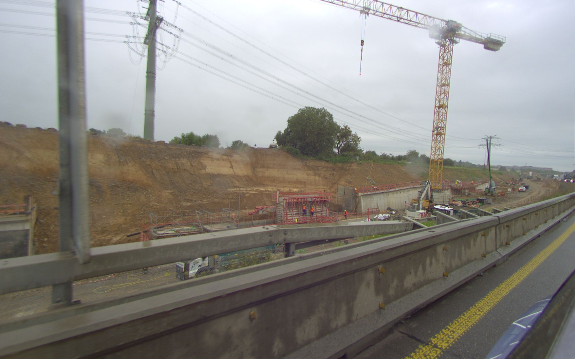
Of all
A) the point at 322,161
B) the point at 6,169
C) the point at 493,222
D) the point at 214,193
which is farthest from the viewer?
the point at 322,161

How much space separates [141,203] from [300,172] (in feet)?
130

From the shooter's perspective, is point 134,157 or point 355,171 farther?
point 355,171

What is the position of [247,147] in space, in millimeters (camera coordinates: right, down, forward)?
(-9388, -7271, 77319)

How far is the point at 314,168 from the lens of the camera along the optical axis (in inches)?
3051

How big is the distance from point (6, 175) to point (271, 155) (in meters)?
53.0

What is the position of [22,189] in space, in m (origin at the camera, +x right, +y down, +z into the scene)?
(-30.81, 1.49, 35.15)

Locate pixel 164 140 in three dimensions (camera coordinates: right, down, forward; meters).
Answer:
(-26.46, -7.56, 65.82)

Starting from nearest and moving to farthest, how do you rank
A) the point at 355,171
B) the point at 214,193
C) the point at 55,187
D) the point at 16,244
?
the point at 16,244, the point at 55,187, the point at 214,193, the point at 355,171

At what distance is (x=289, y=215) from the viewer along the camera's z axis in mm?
46286

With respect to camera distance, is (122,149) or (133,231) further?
(122,149)

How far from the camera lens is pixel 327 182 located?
73298mm

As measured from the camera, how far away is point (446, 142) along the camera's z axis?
55.7 m

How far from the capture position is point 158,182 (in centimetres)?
5299

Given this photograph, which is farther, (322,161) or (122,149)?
(322,161)

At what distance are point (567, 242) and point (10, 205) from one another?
3668 centimetres

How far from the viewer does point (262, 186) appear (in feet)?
222

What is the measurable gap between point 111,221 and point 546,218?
149 feet

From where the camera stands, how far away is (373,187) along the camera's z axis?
65245 millimetres

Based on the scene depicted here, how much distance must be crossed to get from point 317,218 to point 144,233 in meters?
26.3

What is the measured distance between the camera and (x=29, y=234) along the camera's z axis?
90.3 feet

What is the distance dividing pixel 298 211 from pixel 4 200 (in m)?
35.3

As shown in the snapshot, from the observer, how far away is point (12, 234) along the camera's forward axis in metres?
26.9
